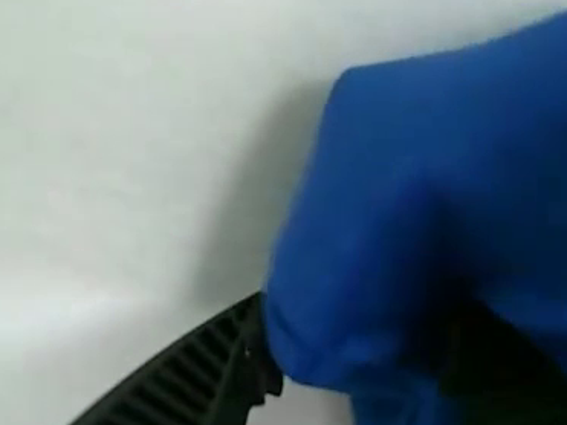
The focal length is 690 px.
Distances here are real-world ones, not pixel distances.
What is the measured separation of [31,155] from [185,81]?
33mm

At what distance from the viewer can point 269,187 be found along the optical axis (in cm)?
13.2

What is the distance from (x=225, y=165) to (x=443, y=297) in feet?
0.156

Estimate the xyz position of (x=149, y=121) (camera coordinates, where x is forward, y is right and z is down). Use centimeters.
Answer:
(12.8, -2.5, -1.7)

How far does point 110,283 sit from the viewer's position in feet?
0.463

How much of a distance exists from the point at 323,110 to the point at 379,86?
0.46 inches

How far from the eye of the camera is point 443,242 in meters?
0.120

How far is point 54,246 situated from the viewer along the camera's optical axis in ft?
0.454

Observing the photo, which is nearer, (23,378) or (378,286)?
(378,286)

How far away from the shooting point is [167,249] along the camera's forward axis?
0.453ft

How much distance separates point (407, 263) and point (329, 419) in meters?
0.051

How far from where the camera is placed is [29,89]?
0.127 metres

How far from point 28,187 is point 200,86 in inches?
1.54

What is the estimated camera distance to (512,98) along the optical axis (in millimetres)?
111

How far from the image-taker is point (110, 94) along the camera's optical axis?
126 millimetres

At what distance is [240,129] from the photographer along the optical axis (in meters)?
0.128

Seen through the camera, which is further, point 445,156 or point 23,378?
point 23,378

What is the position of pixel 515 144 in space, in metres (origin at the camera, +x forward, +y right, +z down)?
(0.113, 0.039, -0.011)

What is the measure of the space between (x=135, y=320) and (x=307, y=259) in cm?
4.6

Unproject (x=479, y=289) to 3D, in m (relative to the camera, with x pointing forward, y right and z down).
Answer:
(0.126, 0.036, 0.014)
